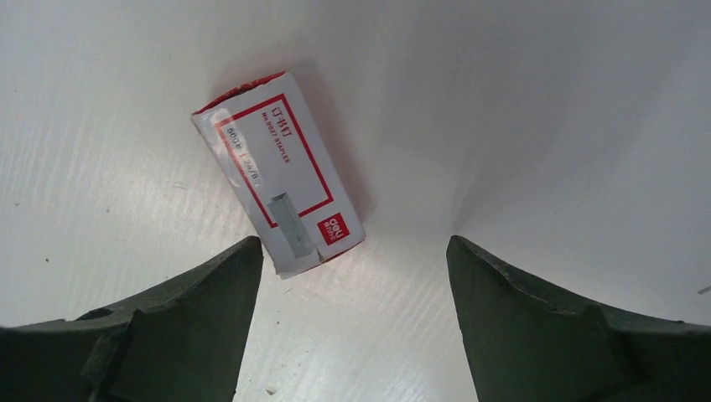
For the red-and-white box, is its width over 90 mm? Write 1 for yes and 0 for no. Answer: 0
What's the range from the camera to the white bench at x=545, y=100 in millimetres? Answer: 137
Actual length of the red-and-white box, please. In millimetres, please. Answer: 70
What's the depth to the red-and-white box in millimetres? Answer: 129
